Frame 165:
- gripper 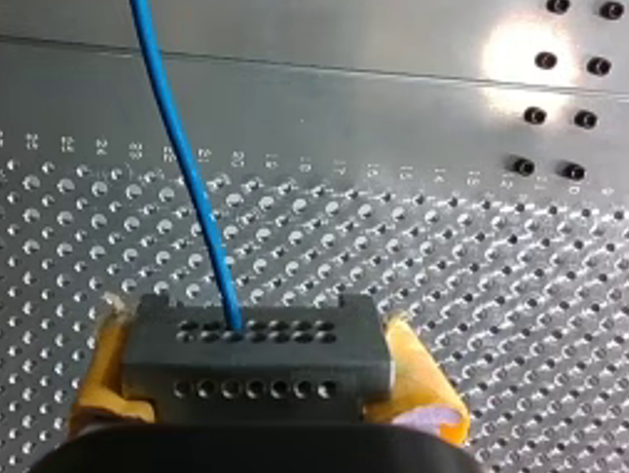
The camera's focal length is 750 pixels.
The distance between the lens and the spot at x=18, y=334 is 45.6 cm.
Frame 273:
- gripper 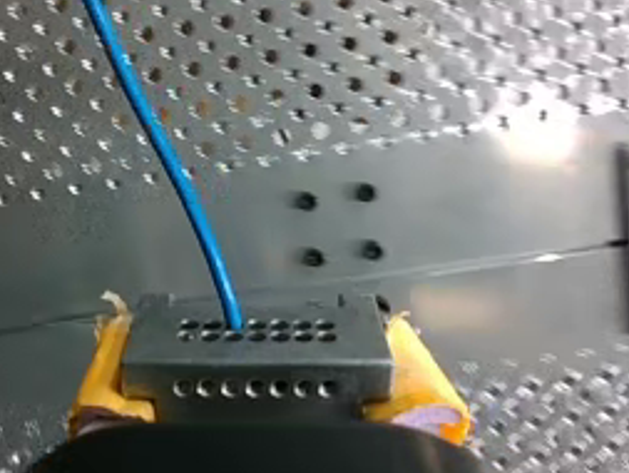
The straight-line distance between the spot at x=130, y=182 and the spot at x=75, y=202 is 3.0 cm.
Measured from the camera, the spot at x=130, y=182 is 37.9 cm away.
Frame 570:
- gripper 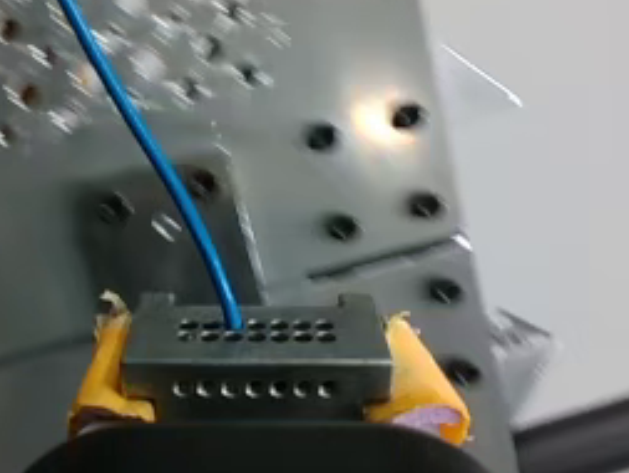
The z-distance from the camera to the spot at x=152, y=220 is 23.7 cm.
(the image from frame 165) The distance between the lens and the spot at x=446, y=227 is 46.1 cm.
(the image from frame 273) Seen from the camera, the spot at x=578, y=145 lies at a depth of 39.4 cm.
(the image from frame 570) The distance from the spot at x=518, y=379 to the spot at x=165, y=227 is 15.1 cm.
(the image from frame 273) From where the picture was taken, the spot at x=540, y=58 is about 38.5 cm away.
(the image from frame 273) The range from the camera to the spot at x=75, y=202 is 37.9 cm.
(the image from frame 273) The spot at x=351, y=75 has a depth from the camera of 38.0 cm.
